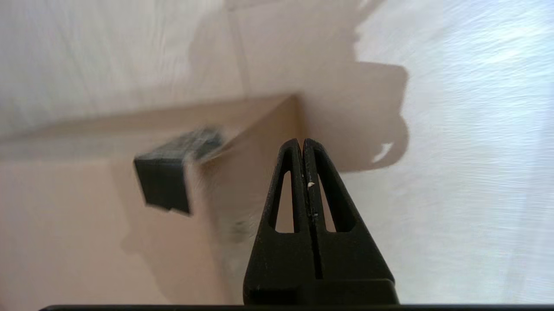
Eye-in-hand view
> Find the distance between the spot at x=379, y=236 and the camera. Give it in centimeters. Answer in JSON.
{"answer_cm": 28.8}
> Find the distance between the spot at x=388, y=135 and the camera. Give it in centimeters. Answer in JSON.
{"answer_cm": 25.0}
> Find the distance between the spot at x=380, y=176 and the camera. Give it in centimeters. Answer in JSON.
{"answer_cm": 26.6}
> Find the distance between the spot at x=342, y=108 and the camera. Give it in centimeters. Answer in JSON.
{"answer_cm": 25.1}
